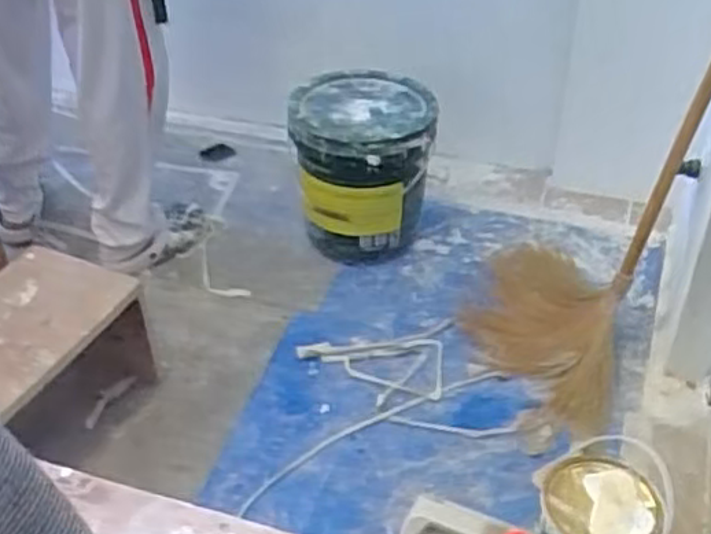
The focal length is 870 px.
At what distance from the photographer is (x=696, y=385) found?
162.8 centimetres

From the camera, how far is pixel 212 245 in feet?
6.158

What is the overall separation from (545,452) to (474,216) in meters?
0.687

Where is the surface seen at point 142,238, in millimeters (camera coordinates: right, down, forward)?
(-436, -59, 1779)

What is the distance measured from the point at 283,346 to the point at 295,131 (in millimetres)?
408

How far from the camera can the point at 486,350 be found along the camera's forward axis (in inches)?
65.65

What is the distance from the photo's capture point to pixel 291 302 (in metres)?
1.712

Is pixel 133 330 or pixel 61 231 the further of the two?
pixel 61 231

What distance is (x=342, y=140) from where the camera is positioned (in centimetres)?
166.3

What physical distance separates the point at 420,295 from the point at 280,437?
46.4cm

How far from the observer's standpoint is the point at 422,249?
1.911 m

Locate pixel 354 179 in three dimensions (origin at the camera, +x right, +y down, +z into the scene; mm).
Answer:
(-1, -172, 1703)

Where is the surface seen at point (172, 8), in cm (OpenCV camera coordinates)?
(-35.1, -49.4, 168.0)

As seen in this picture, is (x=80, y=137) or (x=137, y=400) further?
(x=80, y=137)

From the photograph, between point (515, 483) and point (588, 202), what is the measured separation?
2.858ft

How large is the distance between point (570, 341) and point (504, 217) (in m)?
0.423

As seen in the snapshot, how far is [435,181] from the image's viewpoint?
7.043 ft

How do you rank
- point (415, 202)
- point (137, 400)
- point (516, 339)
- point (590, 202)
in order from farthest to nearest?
point (590, 202) → point (415, 202) → point (516, 339) → point (137, 400)

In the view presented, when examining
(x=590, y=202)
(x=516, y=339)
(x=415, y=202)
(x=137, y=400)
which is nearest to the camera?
(x=137, y=400)

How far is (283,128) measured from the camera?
204.8 centimetres

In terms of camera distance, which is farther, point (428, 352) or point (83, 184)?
point (83, 184)

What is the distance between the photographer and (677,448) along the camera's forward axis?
1504mm

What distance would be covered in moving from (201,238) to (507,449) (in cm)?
79.3
